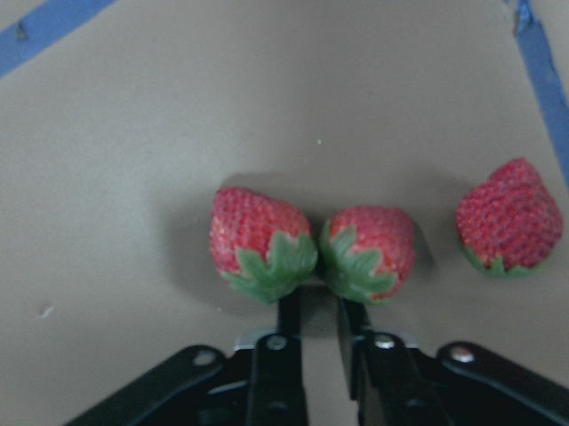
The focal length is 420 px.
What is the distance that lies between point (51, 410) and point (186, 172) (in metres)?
0.105

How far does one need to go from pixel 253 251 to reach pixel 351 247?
0.029 meters

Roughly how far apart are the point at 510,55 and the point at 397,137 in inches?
1.78

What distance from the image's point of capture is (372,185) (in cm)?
14.3

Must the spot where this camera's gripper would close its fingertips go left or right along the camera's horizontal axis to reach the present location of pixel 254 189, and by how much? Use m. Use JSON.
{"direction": "left", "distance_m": 0.024}

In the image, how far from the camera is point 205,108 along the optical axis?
0.131 m

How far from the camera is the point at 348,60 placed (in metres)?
0.131

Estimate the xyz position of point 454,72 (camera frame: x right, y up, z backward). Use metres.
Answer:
(0.053, 0.046, -0.136)

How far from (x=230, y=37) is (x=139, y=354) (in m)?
0.114

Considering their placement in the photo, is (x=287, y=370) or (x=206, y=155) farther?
(x=206, y=155)

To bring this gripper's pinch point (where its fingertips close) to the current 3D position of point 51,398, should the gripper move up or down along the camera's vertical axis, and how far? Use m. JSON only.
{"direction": "down", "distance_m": 0.030}

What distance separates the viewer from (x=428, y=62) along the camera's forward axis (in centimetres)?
13.4

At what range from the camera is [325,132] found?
0.137 m

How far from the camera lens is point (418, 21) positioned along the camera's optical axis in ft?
0.427

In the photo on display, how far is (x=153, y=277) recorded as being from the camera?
0.144m

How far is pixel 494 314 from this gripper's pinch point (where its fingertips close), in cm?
6.9

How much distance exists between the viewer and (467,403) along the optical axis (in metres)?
0.100

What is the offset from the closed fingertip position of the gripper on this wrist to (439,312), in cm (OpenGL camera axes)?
(4.6, 0.0, -0.1)

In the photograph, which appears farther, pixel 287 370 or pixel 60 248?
pixel 60 248

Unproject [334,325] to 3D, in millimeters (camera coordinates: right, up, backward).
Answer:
(16, -43, -156)

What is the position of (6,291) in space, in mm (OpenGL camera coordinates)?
(-96, -27, -140)

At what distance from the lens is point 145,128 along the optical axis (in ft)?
0.427

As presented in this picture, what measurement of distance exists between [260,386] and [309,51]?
0.319ft

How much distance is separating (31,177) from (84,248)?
0.028 meters

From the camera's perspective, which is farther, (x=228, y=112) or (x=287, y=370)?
(x=228, y=112)
